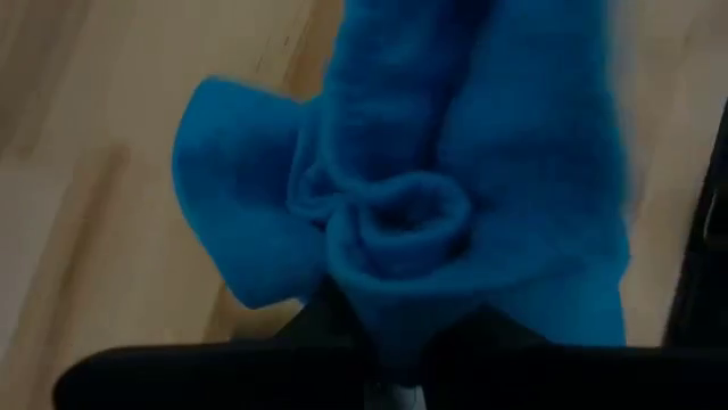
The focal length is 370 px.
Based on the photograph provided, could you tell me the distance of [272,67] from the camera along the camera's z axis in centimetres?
22.4

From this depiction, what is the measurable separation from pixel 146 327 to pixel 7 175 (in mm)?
108

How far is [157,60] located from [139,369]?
22.4 cm

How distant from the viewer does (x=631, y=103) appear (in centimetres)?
28.6

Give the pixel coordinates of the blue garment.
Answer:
(393,289)

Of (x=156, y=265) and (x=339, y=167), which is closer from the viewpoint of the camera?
(x=339, y=167)

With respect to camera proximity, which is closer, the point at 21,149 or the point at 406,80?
the point at 406,80

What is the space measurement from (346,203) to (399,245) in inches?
0.81

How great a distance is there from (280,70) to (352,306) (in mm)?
192

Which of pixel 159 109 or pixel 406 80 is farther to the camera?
pixel 159 109

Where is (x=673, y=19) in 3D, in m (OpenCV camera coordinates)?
(0.248, -0.153, 0.295)

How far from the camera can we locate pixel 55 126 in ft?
0.65

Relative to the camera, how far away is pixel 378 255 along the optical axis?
0.270 ft

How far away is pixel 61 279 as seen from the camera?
199 millimetres

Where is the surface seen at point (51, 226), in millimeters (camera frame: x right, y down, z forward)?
(-171, 9, 198)

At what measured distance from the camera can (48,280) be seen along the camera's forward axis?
198 millimetres

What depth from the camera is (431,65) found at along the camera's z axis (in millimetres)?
99

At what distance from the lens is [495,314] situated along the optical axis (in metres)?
0.07
